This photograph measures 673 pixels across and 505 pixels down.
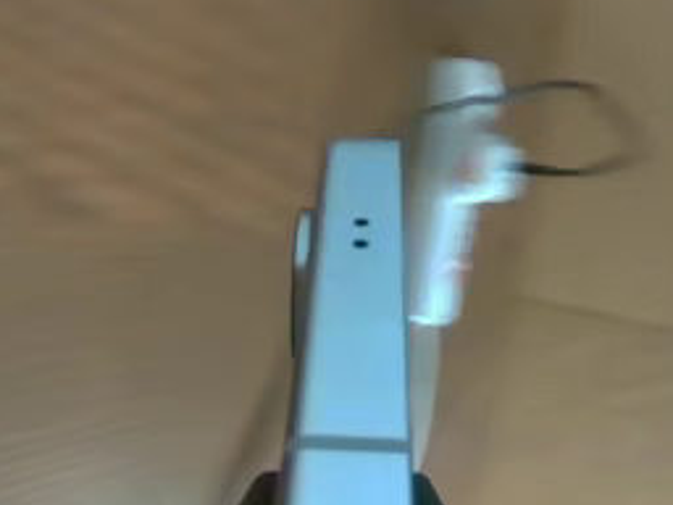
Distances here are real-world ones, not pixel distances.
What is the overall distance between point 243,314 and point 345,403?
0.36 m

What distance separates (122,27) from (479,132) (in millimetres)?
380

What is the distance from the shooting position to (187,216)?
14.75 inches

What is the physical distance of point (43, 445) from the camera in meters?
0.31

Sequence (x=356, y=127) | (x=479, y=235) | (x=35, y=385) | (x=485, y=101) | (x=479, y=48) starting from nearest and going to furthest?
(x=35, y=385)
(x=356, y=127)
(x=485, y=101)
(x=479, y=48)
(x=479, y=235)

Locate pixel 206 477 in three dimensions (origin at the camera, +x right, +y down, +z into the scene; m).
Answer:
(-0.065, 0.112, 0.433)

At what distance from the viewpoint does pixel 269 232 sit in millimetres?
449

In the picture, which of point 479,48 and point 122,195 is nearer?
point 122,195

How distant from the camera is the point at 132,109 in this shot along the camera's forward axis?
326 mm

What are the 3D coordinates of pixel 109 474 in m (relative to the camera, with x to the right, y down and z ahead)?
(-0.094, 0.092, 0.356)

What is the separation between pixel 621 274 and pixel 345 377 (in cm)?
95.9

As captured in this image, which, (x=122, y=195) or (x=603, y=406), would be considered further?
(x=603, y=406)

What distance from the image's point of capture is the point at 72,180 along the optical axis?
302mm

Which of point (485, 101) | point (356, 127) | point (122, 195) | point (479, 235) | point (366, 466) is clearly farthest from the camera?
point (479, 235)

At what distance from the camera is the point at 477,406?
99.8cm

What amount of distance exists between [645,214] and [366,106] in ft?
1.82

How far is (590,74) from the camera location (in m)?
1.01

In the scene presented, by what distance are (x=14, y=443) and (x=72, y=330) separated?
1.75 inches

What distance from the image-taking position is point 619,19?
1.00 m

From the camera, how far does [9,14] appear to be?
0.859ft

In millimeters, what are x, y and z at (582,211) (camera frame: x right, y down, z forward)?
(290, -49, 1007)

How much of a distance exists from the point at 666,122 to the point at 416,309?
48.2 centimetres

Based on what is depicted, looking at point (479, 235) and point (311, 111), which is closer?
point (311, 111)
